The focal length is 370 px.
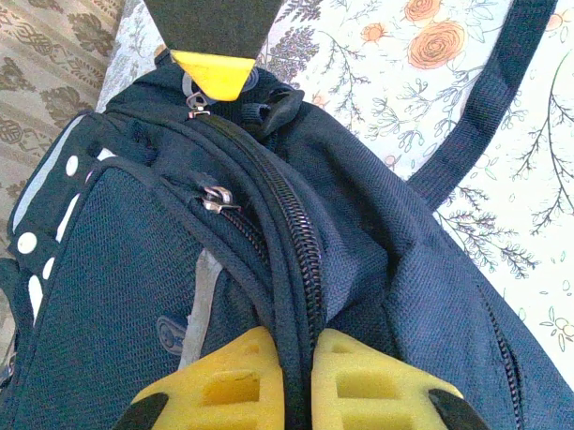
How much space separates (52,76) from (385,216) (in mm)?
557

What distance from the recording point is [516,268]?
181mm

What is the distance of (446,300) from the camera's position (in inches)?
4.03

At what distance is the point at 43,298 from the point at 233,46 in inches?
5.55

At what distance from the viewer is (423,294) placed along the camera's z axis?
0.325ft

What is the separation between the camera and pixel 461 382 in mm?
92

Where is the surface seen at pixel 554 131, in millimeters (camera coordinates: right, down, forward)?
(144, -45, 192)

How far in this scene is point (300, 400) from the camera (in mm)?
72

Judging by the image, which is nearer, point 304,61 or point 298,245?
point 298,245

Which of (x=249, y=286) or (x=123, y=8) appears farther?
(x=123, y=8)

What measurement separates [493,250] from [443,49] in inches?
5.66

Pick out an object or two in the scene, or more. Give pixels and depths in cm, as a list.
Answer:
- small oval badge (172, 334): 12.7 cm
- backpack (111, 265): 15.0 cm

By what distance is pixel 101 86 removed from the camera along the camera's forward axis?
56.5 cm

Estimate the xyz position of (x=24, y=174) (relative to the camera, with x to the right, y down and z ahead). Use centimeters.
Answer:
(-32.5, -5.0, 45.4)

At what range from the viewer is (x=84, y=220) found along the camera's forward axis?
0.160 m

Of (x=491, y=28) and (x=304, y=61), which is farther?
(x=304, y=61)

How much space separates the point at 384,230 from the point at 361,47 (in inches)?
8.68

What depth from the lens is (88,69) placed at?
552 millimetres
